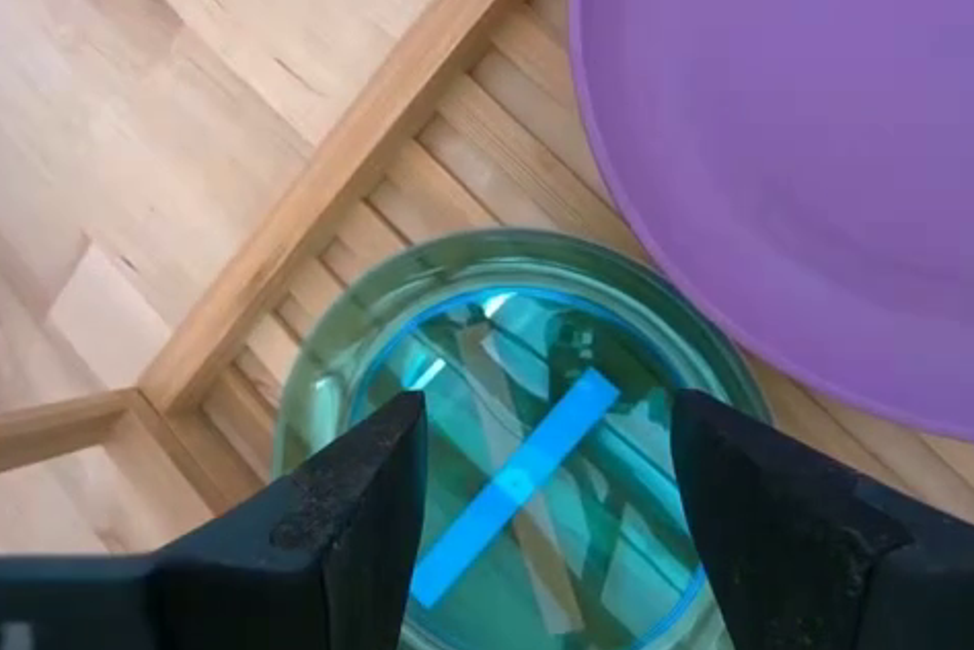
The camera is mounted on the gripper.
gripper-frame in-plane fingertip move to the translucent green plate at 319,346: Left: 6.7 cm, down: 3.3 cm.
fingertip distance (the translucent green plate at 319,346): 12.5 cm.
